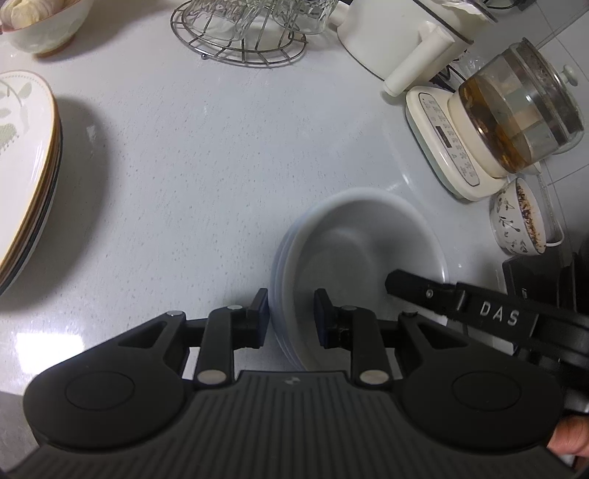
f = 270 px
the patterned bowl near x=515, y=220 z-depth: 283 millimeters
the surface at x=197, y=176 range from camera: 191 millimeters
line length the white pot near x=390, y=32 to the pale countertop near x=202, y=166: 280 millimeters
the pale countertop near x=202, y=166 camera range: 195 millimeters
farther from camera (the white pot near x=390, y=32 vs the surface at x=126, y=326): The white pot near x=390, y=32
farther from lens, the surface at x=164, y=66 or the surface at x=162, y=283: The surface at x=164, y=66
